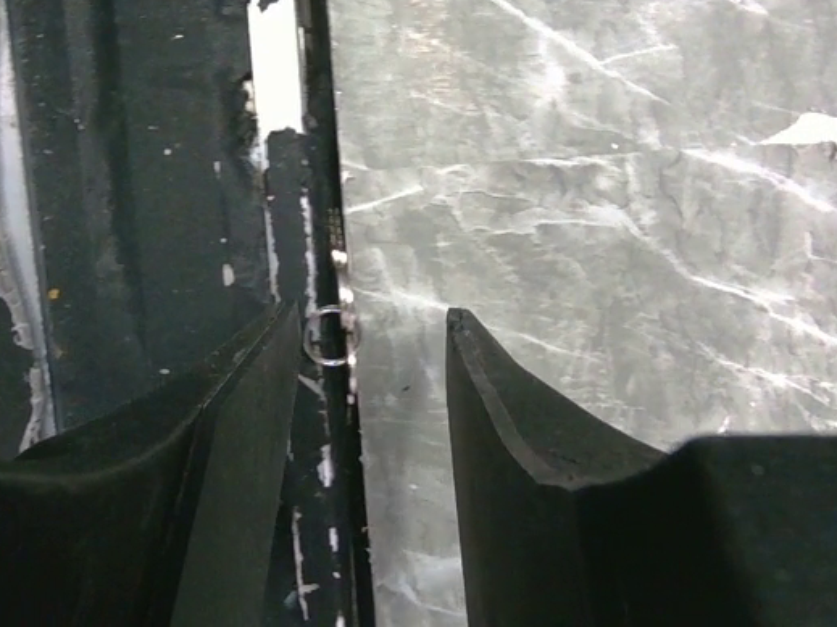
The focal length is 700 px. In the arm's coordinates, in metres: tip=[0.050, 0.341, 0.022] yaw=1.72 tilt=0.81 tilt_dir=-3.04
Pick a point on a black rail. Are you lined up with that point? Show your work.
Black rail: at (149, 176)
Spot straight below the gripper: (367, 313)
Offset right in the image ≈ -0.048 m
Offset up in the image ≈ 0.031 m
Image right, in the arm's axes = (cos(yaw), sin(yaw)) = (cos(1.72), sin(1.72)) = (-0.149, 0.989)
Image up, in the arm's axes = (-sin(yaw), cos(yaw)) = (-0.989, -0.149)
Move = offset right · image right + offset up · image up = -0.048 · (-0.149, 0.989) + 0.031 · (-0.989, -0.149) = (-0.024, -0.052) m
Goal = tip + move = (0.050, 0.341) + (-0.024, -0.052) = (0.026, 0.289) m
Distance to move = √((-0.024)² + (-0.052)²) = 0.057 m
Lined up (within 0.02 m)? 0.057 ≥ 0.02, so no
